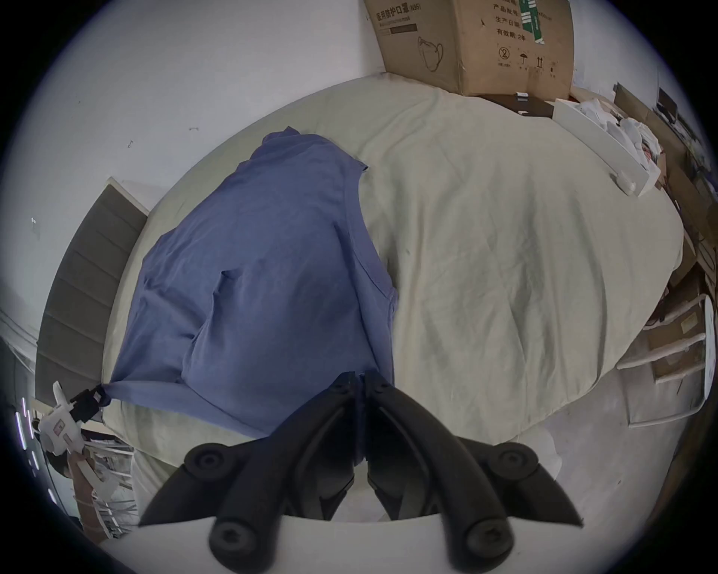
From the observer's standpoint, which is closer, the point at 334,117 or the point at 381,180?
the point at 381,180

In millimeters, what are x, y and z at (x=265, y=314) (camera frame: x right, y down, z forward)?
(-95, 28, 202)

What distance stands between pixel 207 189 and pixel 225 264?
0.386m

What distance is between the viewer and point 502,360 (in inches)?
5.27

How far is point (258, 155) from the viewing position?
0.357 m

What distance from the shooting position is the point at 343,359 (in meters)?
0.165

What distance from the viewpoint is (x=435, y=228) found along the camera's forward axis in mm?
199

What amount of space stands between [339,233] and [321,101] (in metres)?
0.646

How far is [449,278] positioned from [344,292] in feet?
0.312

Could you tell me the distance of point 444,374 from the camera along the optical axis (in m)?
0.143

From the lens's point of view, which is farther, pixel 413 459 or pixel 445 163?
pixel 445 163

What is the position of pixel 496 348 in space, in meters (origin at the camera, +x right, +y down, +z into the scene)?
(0.107, 0.047, 0.139)

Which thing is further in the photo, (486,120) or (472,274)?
(486,120)

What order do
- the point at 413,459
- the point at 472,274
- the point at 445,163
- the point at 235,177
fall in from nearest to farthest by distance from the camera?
the point at 413,459 → the point at 472,274 → the point at 445,163 → the point at 235,177

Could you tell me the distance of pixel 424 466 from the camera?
44 millimetres

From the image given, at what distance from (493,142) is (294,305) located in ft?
1.226

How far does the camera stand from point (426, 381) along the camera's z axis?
0.145m

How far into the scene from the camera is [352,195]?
246mm

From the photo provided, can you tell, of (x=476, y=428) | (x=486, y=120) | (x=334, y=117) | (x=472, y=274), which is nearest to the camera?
(x=476, y=428)

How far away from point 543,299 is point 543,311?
11 millimetres

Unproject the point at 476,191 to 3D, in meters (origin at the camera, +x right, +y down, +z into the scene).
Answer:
(0.137, -0.112, 0.207)

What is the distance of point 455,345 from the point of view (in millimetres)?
150

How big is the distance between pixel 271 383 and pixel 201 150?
1.168m
